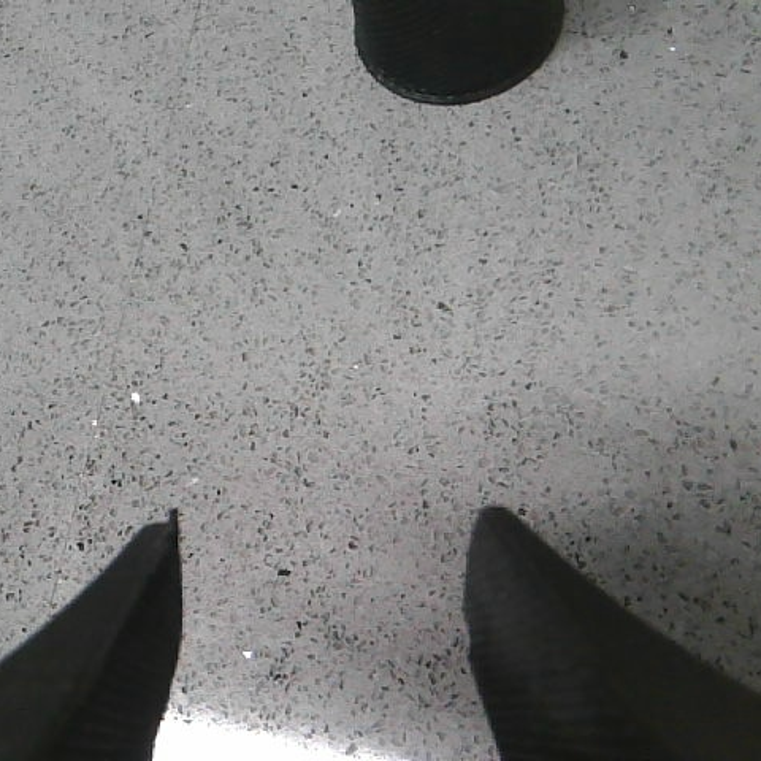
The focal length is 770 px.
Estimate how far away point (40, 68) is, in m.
0.352
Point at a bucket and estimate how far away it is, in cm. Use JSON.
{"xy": [458, 48], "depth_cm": 28.2}
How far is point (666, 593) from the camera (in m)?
0.230
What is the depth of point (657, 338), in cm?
25.6
